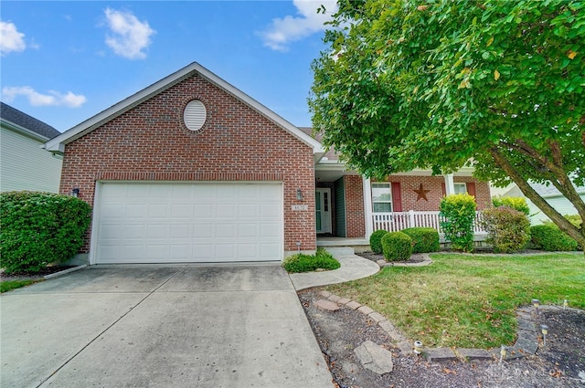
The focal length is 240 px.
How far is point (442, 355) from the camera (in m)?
2.526
